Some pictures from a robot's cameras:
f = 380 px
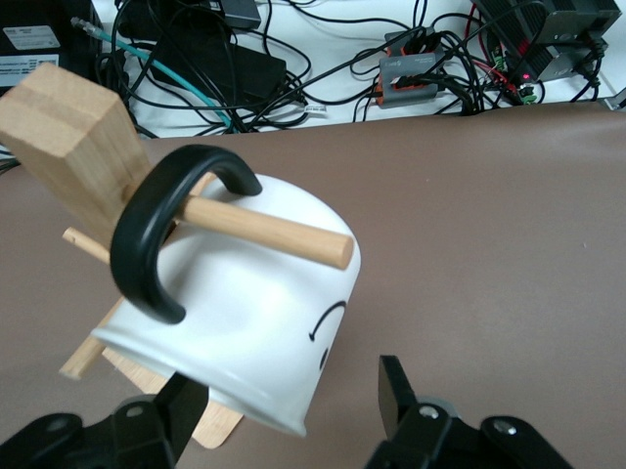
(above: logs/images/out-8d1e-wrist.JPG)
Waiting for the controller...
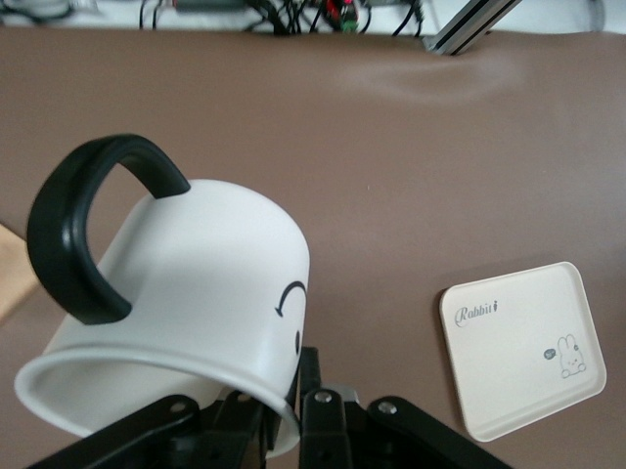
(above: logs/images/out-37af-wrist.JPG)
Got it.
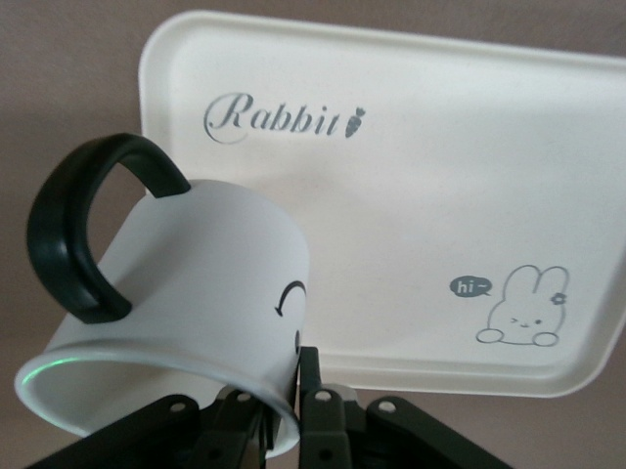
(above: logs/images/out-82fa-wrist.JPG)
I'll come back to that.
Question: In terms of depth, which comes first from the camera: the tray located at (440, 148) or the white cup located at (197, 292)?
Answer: The white cup

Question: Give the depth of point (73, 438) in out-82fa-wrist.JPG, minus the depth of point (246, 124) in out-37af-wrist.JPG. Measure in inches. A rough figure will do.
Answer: -8 inches

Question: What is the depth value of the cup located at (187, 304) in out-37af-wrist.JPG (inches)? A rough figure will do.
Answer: Approx. 5 inches

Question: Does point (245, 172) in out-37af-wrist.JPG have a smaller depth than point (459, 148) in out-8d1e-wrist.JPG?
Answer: Yes

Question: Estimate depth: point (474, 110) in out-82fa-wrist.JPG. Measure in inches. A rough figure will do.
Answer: Approx. 8 inches

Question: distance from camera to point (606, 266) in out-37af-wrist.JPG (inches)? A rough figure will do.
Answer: Approx. 27 inches

